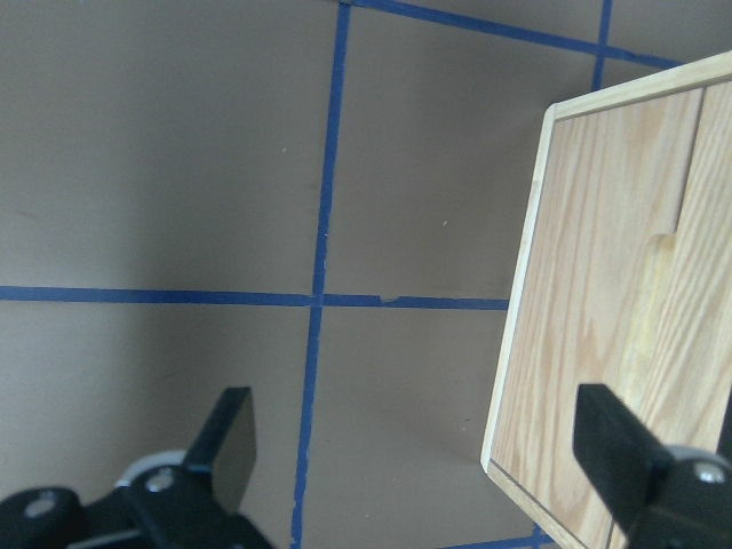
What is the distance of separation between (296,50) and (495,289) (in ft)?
0.85

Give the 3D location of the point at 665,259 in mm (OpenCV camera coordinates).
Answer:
(179, -9, 331)

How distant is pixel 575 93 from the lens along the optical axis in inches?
18.78

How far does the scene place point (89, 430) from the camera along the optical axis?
0.40 metres

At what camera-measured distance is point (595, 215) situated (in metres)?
0.40

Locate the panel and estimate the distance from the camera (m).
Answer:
(585, 332), 0.392 m

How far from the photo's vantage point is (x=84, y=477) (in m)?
0.40

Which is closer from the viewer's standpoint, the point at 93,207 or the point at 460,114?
the point at 93,207

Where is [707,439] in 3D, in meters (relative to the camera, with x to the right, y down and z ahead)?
(0.181, 0.091, 0.291)

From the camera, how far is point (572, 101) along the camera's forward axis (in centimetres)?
43.8

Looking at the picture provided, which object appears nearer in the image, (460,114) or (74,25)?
(74,25)

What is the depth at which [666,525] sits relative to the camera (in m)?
0.08

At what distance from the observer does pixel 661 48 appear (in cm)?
49.8

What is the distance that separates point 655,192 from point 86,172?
15.18 inches

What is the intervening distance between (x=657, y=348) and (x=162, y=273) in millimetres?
342

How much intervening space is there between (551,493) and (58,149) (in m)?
0.43

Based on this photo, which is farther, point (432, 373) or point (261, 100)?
point (432, 373)

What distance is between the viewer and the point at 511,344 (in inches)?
18.80
